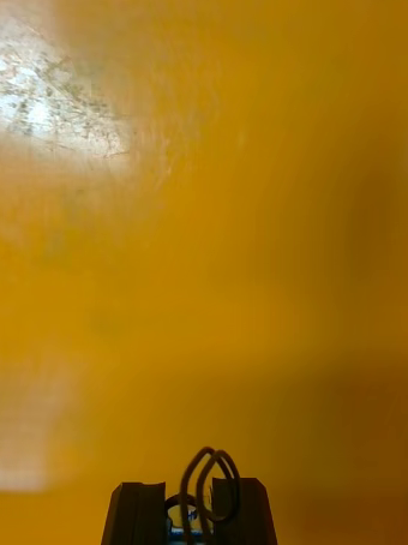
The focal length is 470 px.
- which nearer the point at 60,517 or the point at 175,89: the point at 175,89
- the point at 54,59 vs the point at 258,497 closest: the point at 258,497
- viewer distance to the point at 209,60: 5.0 inches
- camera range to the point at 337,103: 5.2 inches
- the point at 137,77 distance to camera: 5.0 inches
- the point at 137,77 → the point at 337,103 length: 2.2 inches
